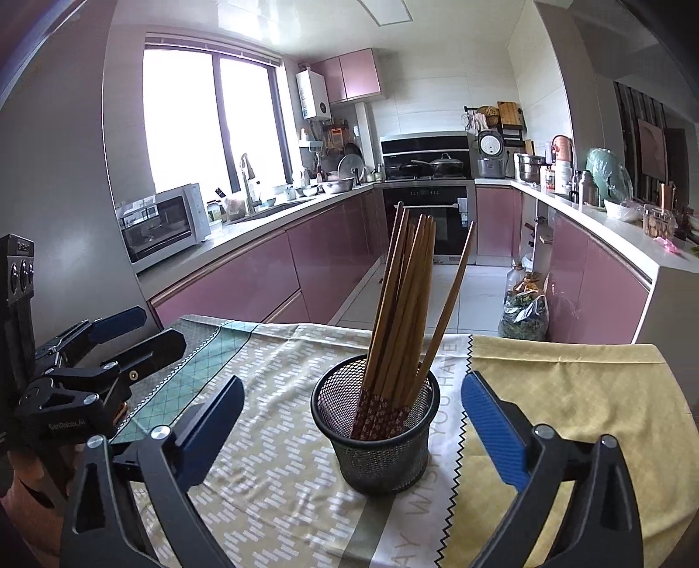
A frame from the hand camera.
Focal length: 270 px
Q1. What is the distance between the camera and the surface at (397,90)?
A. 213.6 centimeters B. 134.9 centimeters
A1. A

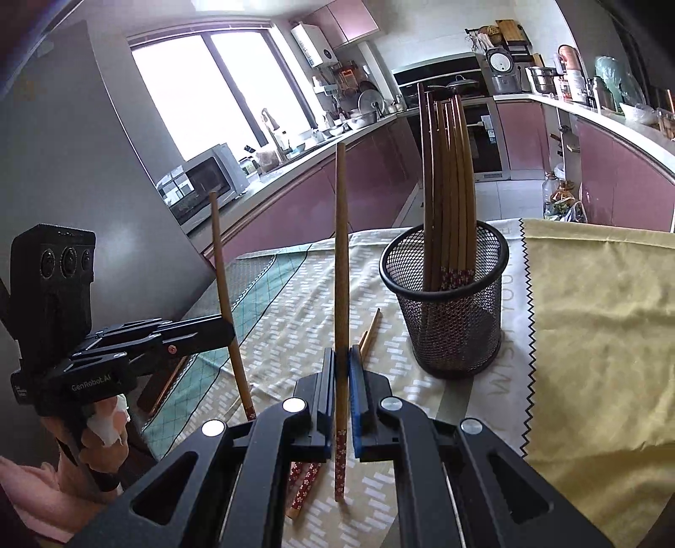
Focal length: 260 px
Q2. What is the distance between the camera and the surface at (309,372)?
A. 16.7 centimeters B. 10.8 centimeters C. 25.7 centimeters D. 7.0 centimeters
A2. C

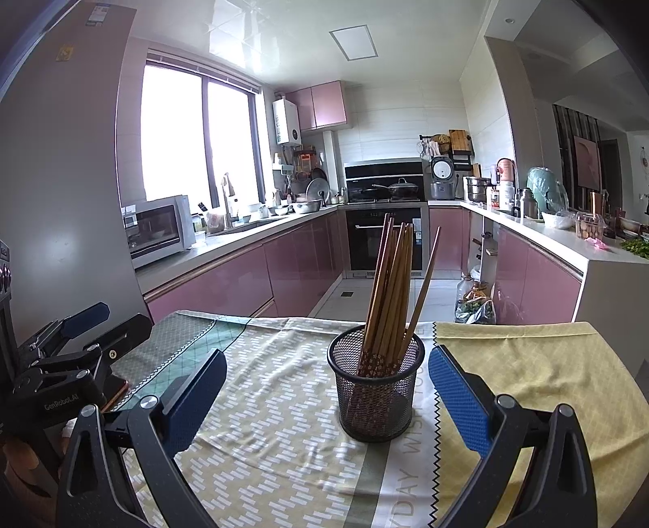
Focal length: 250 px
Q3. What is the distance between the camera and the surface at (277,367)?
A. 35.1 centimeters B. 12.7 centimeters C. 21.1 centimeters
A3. A

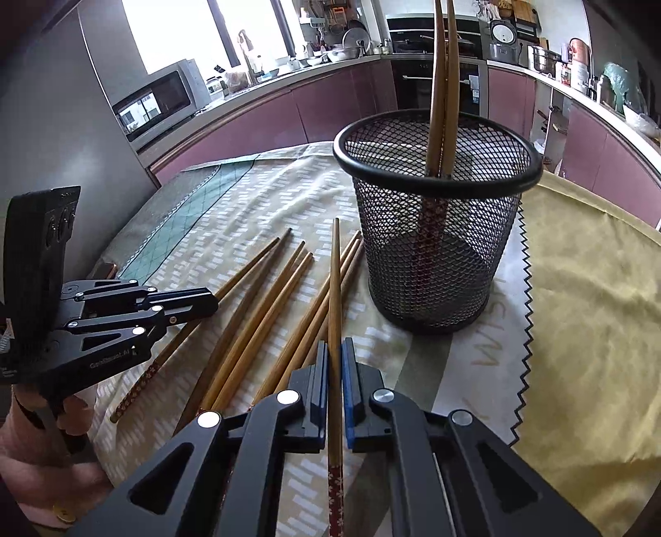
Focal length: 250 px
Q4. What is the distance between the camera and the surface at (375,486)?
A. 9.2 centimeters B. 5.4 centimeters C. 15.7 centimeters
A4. A

